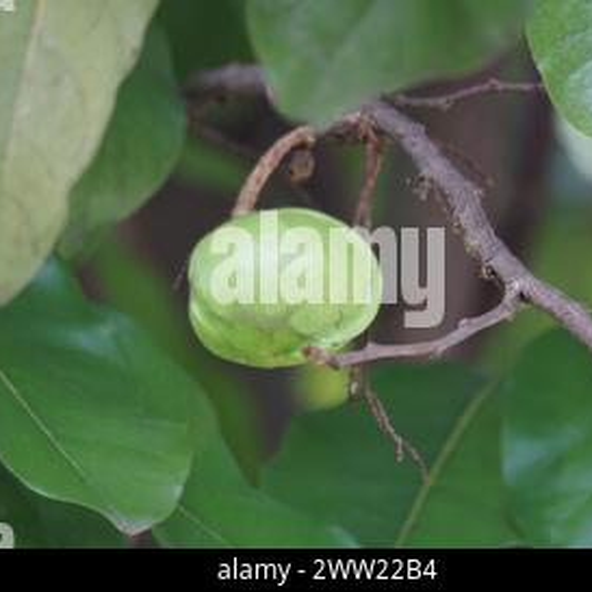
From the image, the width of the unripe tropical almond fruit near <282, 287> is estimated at 36 millimeters.
